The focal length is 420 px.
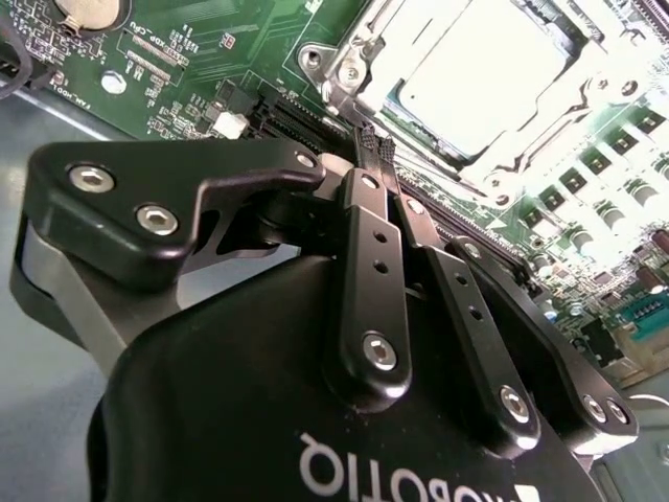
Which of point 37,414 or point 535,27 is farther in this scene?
point 37,414

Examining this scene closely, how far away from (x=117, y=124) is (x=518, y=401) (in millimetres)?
156

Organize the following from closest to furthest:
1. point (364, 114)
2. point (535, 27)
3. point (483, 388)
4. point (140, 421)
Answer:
1. point (140, 421)
2. point (483, 388)
3. point (535, 27)
4. point (364, 114)

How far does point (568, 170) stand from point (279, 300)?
0.138 metres

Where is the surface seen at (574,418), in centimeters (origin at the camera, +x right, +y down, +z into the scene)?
(5.2, 3.7, 8.9)

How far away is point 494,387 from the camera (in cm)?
7.6

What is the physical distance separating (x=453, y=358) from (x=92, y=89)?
0.147 metres

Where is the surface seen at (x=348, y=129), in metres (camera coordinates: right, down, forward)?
(0.006, -0.044, 0.152)

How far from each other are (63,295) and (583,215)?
187mm

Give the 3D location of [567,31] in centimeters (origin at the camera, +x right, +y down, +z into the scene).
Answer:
(7.4, -6.8, 12.9)

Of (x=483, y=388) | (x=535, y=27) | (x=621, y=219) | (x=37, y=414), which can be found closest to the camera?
(x=483, y=388)

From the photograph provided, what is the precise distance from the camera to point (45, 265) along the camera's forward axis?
0.076 meters

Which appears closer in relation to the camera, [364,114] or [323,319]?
[323,319]

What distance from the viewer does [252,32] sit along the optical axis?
0.133 m

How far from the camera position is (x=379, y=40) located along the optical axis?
5.04 inches

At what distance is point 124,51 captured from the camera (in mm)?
137

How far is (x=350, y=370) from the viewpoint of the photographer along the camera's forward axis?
6.6cm

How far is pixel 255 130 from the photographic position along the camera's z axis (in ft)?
0.469

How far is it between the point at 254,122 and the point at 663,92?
142 mm

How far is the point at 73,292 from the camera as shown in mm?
74

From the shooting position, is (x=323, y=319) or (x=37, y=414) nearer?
(x=323, y=319)

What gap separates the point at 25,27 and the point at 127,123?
40mm

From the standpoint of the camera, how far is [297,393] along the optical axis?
2.57 inches
